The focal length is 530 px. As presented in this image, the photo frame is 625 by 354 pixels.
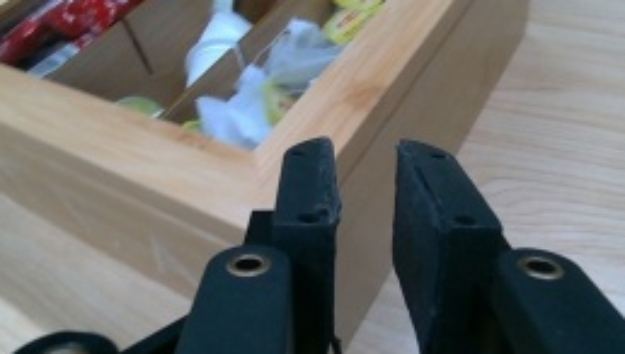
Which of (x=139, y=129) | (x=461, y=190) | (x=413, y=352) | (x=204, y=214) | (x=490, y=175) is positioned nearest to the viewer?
(x=461, y=190)

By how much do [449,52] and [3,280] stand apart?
23.2 cm

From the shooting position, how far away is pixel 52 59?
9.22 inches

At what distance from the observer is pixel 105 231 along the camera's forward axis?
8.70 inches

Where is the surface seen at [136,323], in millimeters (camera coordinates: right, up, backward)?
(-75, -63, -226)

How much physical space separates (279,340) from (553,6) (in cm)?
32.5

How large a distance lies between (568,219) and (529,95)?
8.0cm

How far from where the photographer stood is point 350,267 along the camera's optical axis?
18.0 cm

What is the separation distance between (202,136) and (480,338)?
0.10m

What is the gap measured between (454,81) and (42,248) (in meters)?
0.21

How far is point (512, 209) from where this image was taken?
22.9cm

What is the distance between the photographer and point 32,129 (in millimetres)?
179

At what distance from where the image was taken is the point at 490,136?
25.9cm

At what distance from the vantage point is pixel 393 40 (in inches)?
7.00

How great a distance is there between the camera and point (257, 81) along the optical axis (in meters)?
0.21

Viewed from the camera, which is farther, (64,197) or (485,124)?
(485,124)

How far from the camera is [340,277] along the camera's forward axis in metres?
0.18

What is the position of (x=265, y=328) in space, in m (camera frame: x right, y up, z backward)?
(-0.005, -0.017, -0.060)

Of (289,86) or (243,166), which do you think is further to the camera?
(289,86)

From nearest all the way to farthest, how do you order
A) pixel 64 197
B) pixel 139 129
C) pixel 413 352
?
pixel 139 129
pixel 413 352
pixel 64 197

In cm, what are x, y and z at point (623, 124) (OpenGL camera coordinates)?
(14.9, 2.5, -24.8)

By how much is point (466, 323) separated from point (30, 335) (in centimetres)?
21.6

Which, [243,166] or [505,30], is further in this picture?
[505,30]
